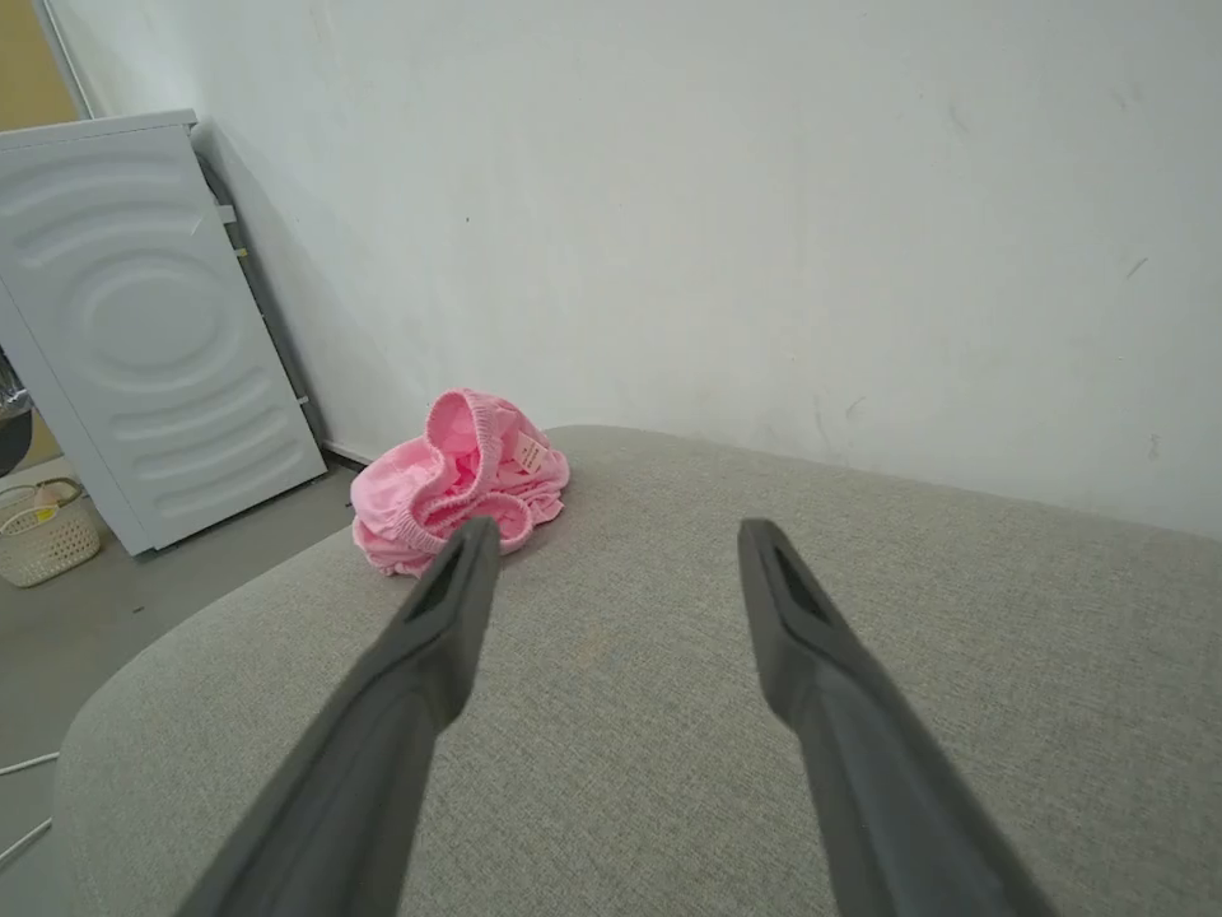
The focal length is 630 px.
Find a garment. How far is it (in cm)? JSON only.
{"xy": [456, 480], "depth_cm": 41.4}
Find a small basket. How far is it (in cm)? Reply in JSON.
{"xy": [35, 529], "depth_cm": 145.7}
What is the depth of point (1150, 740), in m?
0.220
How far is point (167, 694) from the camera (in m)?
0.390
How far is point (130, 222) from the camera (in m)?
1.302
